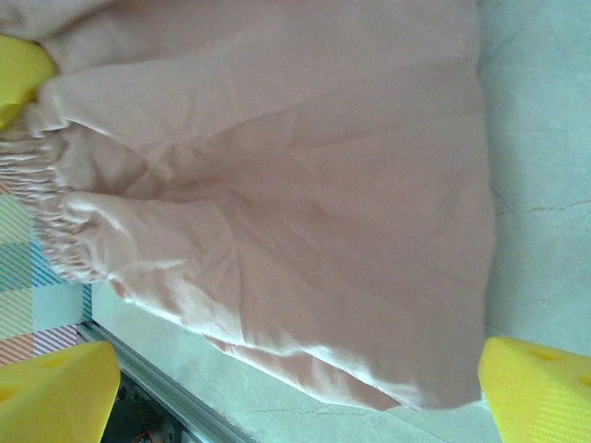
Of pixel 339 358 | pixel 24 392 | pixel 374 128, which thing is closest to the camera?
pixel 24 392

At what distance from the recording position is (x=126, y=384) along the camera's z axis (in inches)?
21.45

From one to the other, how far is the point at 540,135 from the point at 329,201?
0.374 ft

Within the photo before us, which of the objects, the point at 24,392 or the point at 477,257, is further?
the point at 477,257

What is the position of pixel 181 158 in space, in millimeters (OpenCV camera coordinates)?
(-59, -35, 196)

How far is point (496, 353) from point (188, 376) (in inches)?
16.55

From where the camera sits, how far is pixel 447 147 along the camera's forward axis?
197 mm

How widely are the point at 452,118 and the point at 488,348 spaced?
14.5 centimetres

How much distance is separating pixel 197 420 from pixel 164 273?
1.074ft

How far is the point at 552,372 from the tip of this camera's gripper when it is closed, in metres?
0.055

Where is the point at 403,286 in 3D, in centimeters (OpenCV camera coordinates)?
(5.9, 3.4, 19.1)

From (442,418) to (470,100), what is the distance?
0.631 ft

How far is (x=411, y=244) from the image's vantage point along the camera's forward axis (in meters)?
0.197

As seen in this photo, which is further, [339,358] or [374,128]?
[374,128]

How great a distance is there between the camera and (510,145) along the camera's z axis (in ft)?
0.640

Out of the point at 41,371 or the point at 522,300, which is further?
the point at 522,300

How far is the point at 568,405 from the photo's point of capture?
64 millimetres

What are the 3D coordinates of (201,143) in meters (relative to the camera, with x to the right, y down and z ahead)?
(-0.048, -0.043, 0.195)

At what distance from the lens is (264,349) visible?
181 millimetres

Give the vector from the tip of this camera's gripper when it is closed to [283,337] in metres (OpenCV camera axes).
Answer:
(-0.005, 0.021, 0.084)

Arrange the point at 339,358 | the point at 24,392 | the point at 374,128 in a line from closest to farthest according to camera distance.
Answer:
the point at 24,392
the point at 339,358
the point at 374,128

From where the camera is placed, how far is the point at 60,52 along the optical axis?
16.4cm

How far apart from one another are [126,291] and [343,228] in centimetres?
11.8

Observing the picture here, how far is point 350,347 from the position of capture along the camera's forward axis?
0.176 metres

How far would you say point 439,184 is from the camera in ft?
0.644

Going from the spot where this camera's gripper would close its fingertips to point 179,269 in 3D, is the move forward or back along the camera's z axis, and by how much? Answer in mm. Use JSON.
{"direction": "forward", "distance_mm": 87}

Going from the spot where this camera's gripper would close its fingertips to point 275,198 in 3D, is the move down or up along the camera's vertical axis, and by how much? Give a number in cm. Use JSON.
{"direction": "up", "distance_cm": 4.9}
